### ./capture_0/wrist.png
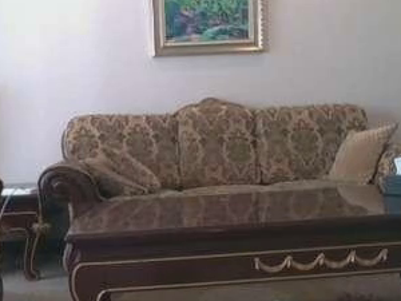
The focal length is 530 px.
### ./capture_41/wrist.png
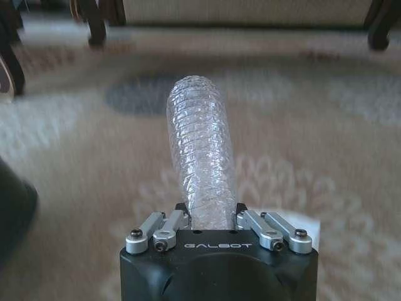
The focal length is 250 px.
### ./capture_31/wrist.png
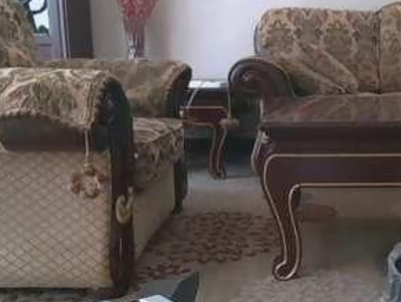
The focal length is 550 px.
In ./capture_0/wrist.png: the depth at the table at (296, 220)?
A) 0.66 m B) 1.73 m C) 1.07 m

B)

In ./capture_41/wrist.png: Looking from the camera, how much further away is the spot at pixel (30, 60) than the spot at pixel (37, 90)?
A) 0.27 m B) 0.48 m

A)

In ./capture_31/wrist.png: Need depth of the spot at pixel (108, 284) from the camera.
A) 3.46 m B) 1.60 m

B)

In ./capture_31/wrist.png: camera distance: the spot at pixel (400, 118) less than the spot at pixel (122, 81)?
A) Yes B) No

A)

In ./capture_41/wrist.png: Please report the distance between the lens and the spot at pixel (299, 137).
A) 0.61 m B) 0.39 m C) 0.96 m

A)

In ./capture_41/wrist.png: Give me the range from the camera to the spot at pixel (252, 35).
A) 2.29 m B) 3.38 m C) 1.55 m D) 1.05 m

C)

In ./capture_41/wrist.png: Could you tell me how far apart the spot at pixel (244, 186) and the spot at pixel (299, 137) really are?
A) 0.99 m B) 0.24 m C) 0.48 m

B)

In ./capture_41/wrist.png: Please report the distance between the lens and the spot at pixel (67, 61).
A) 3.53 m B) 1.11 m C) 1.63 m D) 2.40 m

B)

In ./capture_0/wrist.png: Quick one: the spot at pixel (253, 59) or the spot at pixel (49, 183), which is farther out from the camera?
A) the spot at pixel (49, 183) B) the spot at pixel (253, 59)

B)

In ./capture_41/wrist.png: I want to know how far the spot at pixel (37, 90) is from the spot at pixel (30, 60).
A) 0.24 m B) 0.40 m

B)

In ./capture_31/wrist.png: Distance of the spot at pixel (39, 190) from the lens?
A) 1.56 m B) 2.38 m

A)

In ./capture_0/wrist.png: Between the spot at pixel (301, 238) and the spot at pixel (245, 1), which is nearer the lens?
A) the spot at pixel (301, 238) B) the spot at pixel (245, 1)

A)

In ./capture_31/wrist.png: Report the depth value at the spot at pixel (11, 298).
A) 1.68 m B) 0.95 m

A)

